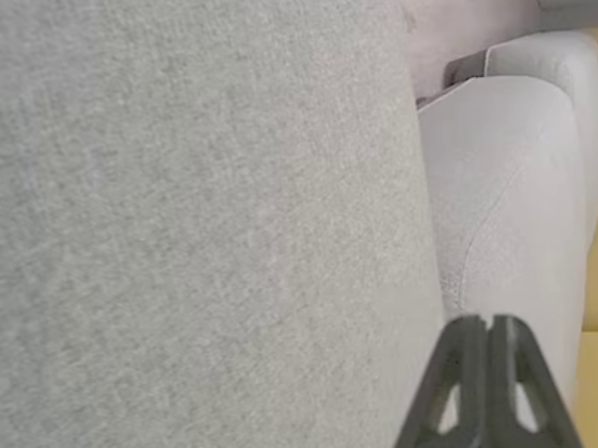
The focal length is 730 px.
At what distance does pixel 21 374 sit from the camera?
154 millimetres

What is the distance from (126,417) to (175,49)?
92mm

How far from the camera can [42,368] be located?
0.518 feet

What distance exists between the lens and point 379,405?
0.306 m

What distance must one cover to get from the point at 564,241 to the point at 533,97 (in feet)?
1.065

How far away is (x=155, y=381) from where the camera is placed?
185mm

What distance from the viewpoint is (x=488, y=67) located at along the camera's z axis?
1740 mm

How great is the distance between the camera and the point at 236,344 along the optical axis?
21.5cm

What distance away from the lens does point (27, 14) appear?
0.527ft

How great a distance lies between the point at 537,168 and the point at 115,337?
2.948 feet

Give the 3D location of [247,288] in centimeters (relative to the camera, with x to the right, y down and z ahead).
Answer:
(-1.4, 1.9, 22.3)

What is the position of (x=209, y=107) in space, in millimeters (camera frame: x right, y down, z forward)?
(-23, -31, 211)

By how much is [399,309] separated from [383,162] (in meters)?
0.067

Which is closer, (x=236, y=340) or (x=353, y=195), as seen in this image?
(x=236, y=340)

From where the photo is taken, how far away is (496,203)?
29.96 inches

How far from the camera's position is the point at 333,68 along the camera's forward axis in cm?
28.4

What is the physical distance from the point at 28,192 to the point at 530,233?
0.771m

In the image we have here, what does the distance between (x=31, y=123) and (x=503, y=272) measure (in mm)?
617

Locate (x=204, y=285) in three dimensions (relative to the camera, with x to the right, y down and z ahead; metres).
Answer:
(-0.024, 0.017, 0.205)
